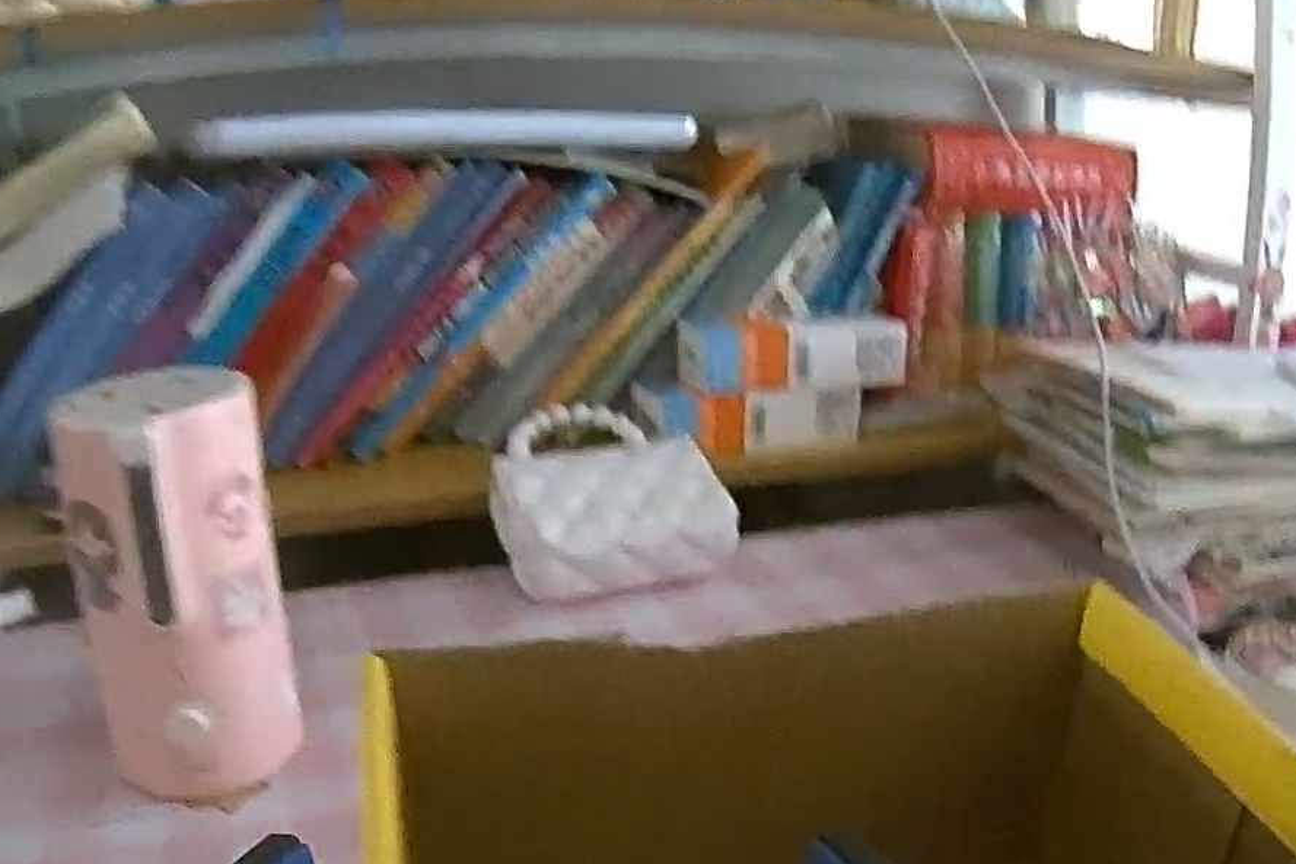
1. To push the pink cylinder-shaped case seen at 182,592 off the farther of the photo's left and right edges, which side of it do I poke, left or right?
left
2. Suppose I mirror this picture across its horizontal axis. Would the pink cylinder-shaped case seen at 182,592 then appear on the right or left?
left
